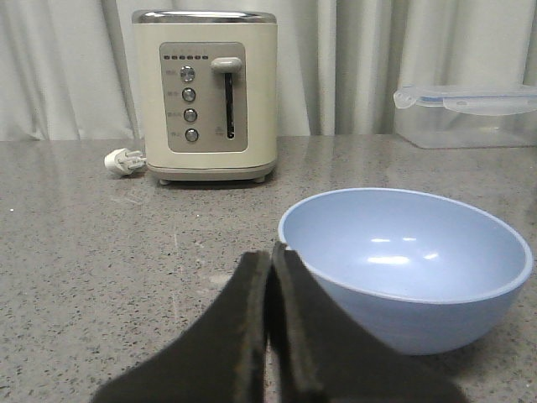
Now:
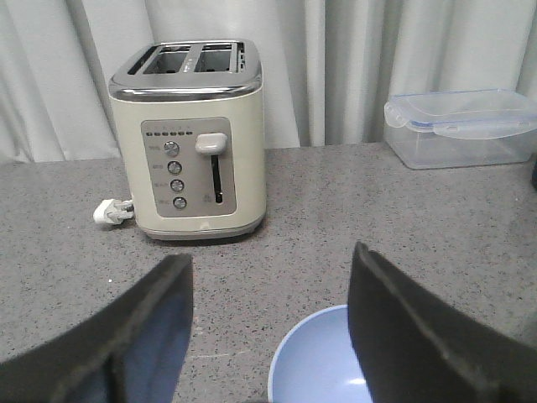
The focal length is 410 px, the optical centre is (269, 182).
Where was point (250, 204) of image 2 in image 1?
[261, 144]
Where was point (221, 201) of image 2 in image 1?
[233, 135]
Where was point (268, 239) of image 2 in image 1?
[278, 187]
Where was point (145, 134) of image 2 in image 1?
[163, 58]
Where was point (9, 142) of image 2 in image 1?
[28, 118]
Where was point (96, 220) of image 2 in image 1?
[107, 165]
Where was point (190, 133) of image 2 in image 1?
[206, 57]
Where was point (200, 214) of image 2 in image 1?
[211, 149]
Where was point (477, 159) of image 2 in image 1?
[488, 139]
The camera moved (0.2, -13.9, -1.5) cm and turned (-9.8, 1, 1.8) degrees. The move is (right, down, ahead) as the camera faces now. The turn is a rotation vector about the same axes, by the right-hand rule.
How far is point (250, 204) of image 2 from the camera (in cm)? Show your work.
Same point in image 1: (261, 144)
Lens distortion: small
Without the rotation = (261, 144) rotated by (9.8, -1, -1.8) degrees = (251, 72)
Parallax in y = 72 - 204 = -132 px
Pixels from centre = 72 - 182 = -110 px
Depth = (focal length * move down - pixels from centre * move ahead) / parallax = (410 * (-13.9) - (-110) * (-1.5)) / (-132) = (-5699 - 165) / (-132) = -5864 / (-132) = 44.4 cm
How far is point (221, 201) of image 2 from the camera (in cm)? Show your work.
Same point in image 1: (233, 135)
Lens distortion: small
Without the rotation = (233, 135) rotated by (9.8, -1, -1.8) degrees = (222, 63)
Parallax in y = 63 - 201 = -138 px
Pixels from centre = 63 - 182 = -119 px
Depth = (focal length * move down - pixels from centre * move ahead) / parallax = (410 * (-13.9) - (-119) * (-1.5)) / (-138) = (-5699 - 178.5) / (-138) = -5877.5 / (-138) = 42.6 cm
